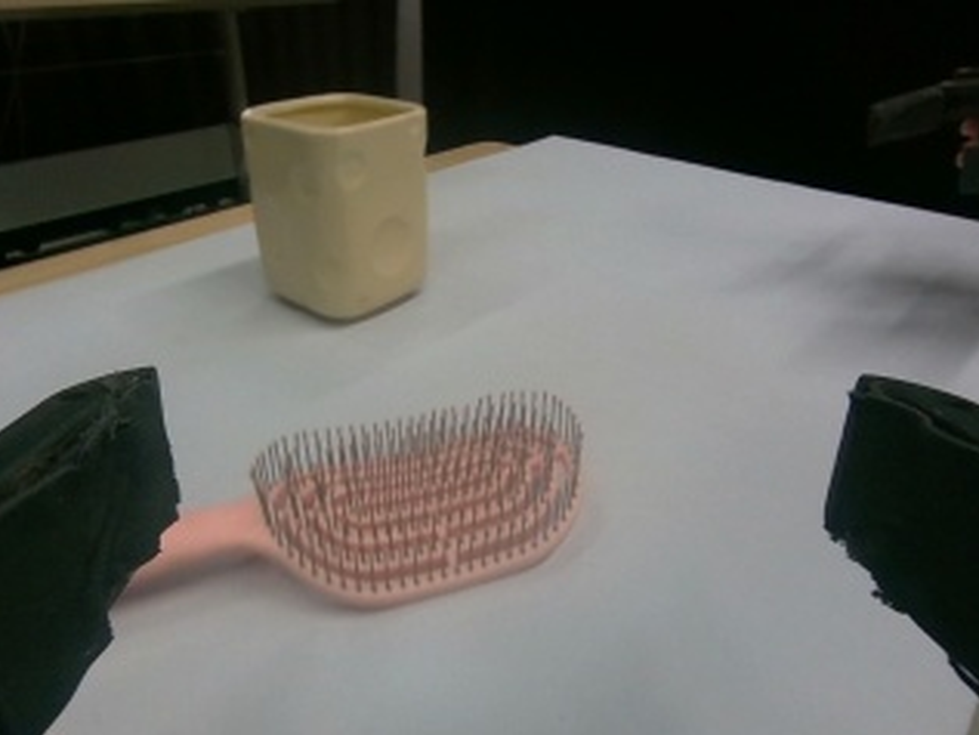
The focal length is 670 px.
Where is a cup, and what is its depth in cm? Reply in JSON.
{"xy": [338, 143], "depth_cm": 33.0}
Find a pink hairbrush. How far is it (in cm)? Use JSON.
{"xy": [409, 508], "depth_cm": 24.8}
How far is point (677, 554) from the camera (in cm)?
24.3
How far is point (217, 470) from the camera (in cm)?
28.0
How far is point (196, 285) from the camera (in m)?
0.435
